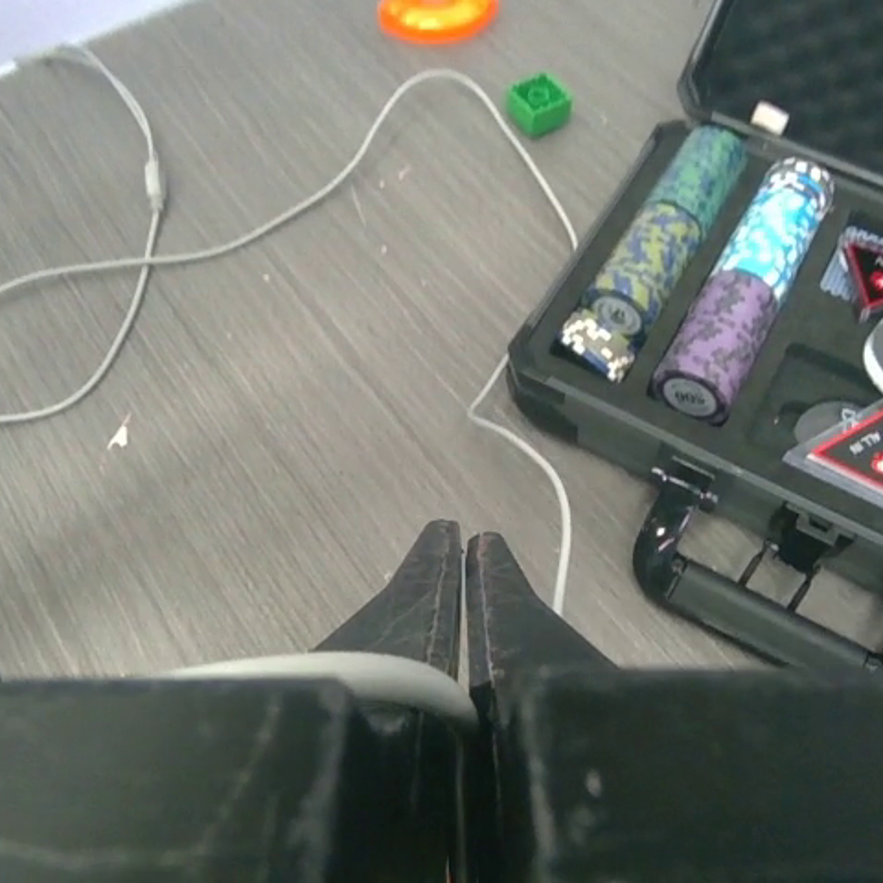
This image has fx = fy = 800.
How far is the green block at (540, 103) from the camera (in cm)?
54.2
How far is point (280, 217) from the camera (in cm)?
49.8
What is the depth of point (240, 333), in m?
0.460
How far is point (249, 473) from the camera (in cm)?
41.8
